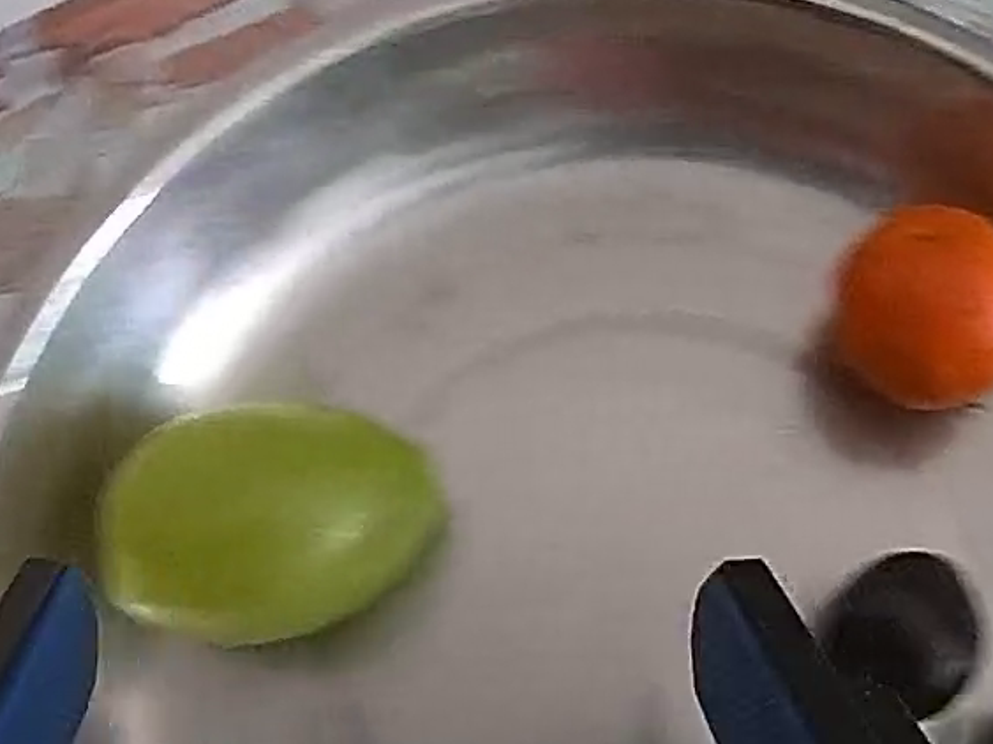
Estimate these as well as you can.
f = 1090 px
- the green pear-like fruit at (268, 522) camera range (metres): 0.157
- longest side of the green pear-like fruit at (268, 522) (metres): 0.054
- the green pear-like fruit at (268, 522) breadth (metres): 0.036
